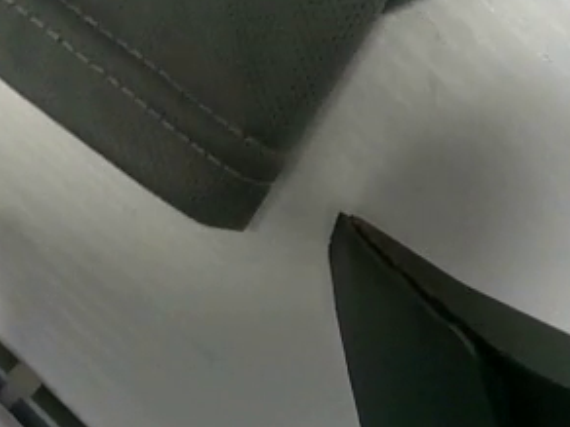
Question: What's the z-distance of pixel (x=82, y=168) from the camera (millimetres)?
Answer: Pixel (x=82, y=168) has a depth from the camera of 157 mm.

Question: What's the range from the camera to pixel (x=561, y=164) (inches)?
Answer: From the viewpoint of this photo, pixel (x=561, y=164) is 5.5 in away.

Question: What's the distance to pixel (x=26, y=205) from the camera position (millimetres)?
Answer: Pixel (x=26, y=205) lies at roughly 163 mm from the camera.

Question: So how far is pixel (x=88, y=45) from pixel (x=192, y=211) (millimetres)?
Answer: The vector from pixel (x=88, y=45) to pixel (x=192, y=211) has a length of 36 mm.

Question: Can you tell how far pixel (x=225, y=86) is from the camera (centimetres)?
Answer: Pixel (x=225, y=86) appears at a camera distance of 13.5 cm.

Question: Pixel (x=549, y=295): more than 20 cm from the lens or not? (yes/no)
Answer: No

